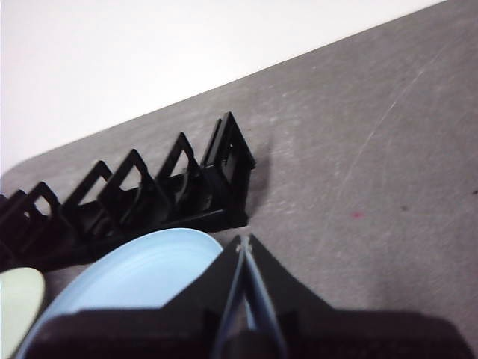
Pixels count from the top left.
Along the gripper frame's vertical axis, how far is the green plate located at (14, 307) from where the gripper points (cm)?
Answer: 20.7 cm down
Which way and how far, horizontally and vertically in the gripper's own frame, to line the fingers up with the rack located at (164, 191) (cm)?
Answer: 8.1 cm to the left and 6.3 cm down
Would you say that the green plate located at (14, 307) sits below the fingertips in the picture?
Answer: yes
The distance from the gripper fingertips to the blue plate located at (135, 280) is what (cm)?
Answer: approx. 25.0 cm
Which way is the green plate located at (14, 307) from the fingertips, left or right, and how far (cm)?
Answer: 26.6 cm to the left
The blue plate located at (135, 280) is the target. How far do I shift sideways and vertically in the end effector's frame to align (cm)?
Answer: 11.1 cm to the left and 14.9 cm down
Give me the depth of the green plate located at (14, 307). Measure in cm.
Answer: approx. 38.9 cm
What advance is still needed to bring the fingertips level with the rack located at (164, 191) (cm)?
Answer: approx. 19.9 cm
